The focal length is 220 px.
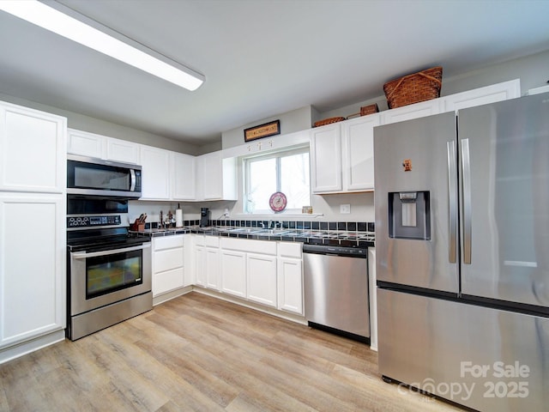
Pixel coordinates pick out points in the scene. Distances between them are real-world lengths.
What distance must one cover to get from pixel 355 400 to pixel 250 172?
9.69 feet

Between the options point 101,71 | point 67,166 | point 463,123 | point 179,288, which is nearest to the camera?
point 463,123

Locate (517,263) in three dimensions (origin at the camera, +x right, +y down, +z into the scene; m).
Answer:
(1.30, 0.31, 1.18)

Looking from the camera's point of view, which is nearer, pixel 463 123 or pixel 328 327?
pixel 463 123

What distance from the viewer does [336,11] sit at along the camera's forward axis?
1417mm

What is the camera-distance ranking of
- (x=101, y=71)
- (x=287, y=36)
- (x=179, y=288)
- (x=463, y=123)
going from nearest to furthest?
(x=463, y=123), (x=287, y=36), (x=101, y=71), (x=179, y=288)

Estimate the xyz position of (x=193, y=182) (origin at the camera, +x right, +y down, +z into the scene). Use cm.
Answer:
(-140, -41, 379)

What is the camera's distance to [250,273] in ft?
8.55

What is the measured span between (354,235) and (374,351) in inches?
39.7

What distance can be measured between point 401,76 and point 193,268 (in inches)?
135

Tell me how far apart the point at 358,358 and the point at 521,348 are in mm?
1008

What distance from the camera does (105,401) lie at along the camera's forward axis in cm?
142

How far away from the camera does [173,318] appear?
98.3 inches

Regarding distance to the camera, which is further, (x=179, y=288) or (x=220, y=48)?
(x=179, y=288)

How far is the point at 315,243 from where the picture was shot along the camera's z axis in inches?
85.8

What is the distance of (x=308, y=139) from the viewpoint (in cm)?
264

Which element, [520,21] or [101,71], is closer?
[520,21]

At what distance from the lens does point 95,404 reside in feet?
4.57

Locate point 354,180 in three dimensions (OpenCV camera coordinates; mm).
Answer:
(835, -264, 2289)

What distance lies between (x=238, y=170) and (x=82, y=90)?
203 centimetres

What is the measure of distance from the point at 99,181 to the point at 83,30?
1.67m

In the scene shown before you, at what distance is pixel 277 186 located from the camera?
128 inches

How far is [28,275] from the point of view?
1914mm
